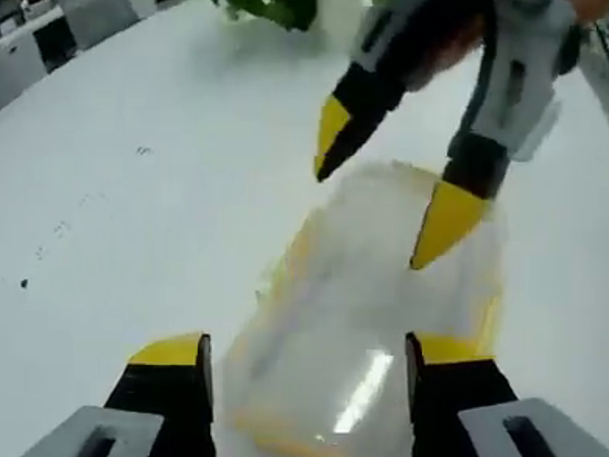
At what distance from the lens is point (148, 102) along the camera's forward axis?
43.1cm

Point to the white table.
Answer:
[80,245]

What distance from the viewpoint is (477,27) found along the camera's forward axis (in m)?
0.123

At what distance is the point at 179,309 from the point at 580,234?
37.1 cm

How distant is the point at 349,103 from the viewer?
0.164m

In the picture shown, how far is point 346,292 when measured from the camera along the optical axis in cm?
23.8

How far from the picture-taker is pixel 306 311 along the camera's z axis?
23.0cm

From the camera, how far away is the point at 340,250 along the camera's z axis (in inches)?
10.25

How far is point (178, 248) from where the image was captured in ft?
0.879

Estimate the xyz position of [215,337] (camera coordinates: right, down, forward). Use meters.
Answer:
(-0.062, 0.079, 0.220)

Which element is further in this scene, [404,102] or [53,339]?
[404,102]

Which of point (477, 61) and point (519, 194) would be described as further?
point (477, 61)

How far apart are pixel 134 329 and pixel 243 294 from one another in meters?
0.091

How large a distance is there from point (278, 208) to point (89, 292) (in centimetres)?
18.7

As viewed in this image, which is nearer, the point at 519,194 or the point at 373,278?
the point at 373,278

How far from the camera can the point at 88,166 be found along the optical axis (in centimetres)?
34.5

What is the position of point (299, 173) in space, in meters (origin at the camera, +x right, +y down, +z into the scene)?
(-0.005, -0.053, 0.316)

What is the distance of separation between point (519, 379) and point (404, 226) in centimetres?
16.0
